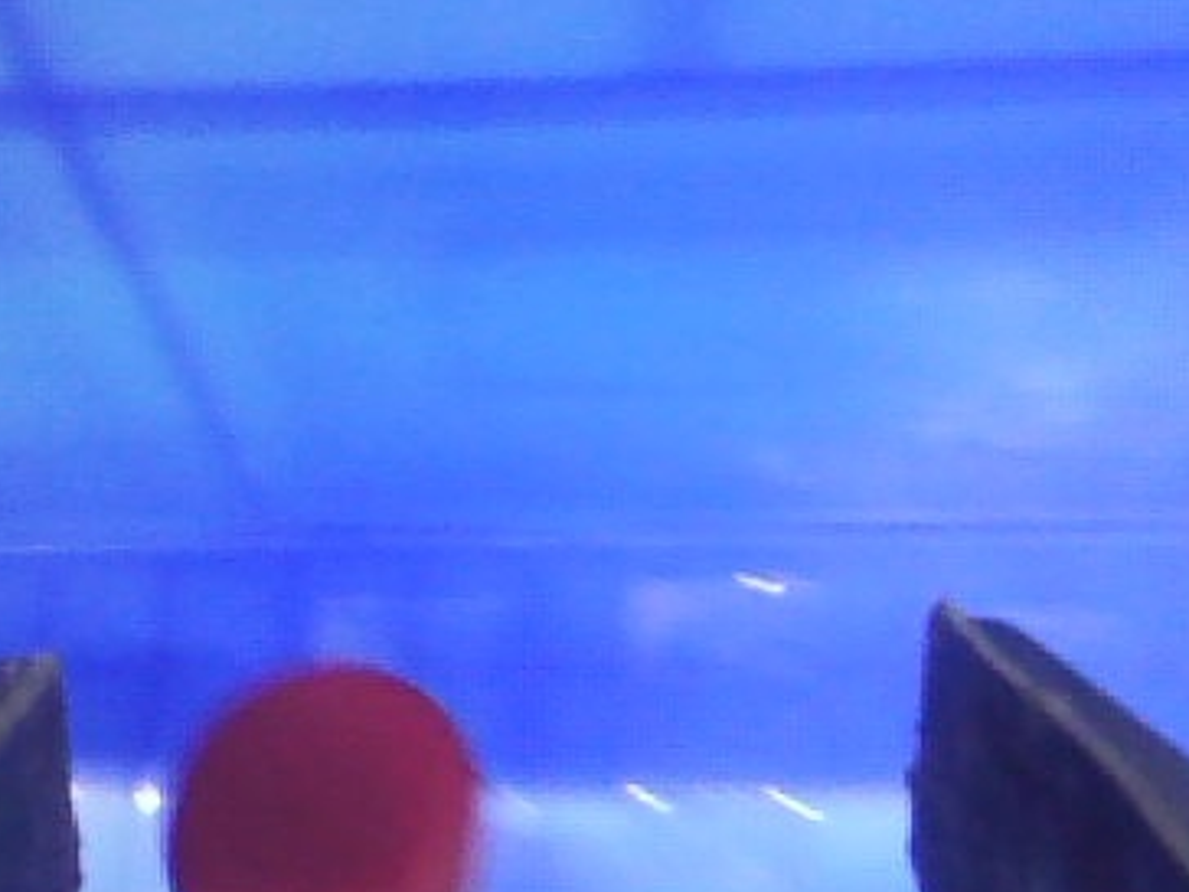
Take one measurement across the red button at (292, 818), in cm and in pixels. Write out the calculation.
Real size ≈ 3.6 cm
Opposite edges: (176, 805), (472, 838)
Apparent size = √((472 − 176)² + (838 − 805)²) = 298 px
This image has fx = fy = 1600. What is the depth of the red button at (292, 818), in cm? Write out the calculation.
Depth = focal length × real size / apparent size = 1600 × 3.6 / 298 = 19.3 cm
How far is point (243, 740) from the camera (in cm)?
19.6
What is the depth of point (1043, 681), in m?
0.10
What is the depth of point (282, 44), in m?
0.17
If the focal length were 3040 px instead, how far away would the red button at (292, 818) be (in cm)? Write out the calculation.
Depth = focal length × real size / apparent size = 3040 × 3.6 / 298 = 36.7 cm
